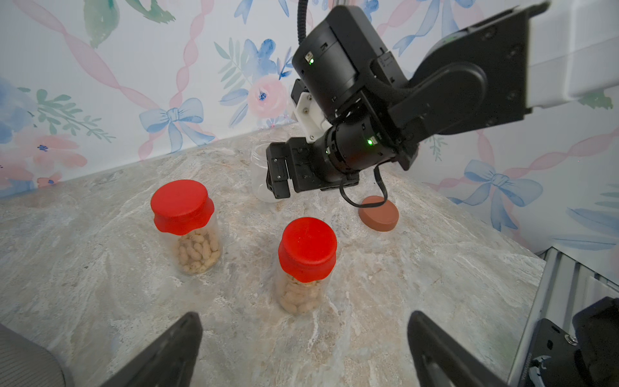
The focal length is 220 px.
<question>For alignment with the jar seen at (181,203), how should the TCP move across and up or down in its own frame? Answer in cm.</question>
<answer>left by 15.0 cm, then down by 3.8 cm</answer>
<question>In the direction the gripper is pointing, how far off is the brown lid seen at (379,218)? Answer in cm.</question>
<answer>approx. 31.3 cm</answer>
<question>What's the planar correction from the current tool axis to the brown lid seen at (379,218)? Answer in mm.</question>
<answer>right by 151 mm, then down by 148 mm</answer>
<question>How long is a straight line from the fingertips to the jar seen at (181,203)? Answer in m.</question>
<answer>approx. 0.230 m</answer>
